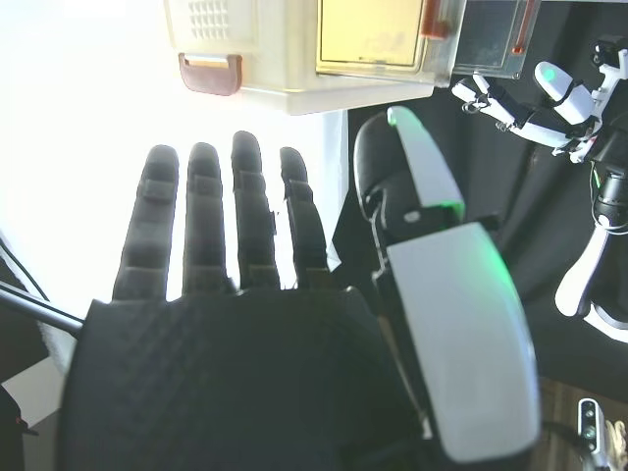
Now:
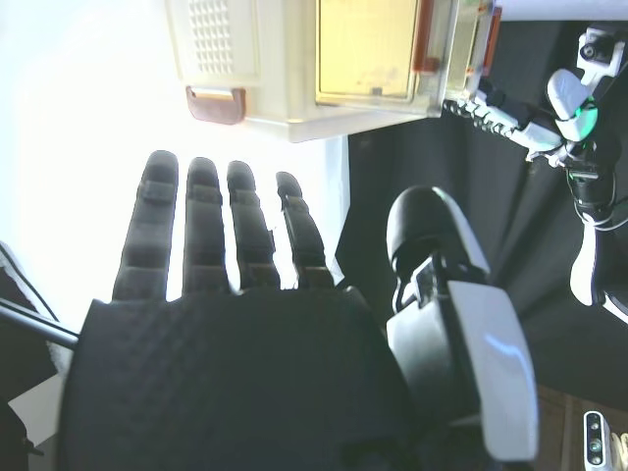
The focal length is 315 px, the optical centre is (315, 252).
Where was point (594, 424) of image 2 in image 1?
[588, 411]
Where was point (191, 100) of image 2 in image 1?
[184, 68]
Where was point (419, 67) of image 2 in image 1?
[428, 31]
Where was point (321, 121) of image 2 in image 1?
[321, 92]
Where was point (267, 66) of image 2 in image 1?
[265, 30]
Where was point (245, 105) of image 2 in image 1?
[241, 74]
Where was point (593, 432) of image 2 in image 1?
[587, 419]
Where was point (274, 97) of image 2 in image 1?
[272, 65]
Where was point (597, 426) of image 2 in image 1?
[591, 413]
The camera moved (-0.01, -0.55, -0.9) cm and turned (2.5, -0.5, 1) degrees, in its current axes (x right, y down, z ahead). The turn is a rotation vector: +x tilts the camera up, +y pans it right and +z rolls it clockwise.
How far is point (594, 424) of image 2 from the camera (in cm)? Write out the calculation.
In image 1: (588, 411)
Lens distortion: too large to triangulate
Depth ~ 33.2 cm
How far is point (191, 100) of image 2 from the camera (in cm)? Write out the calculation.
In image 1: (184, 68)
Lens distortion: too large to triangulate
Depth ~ 26.0 cm
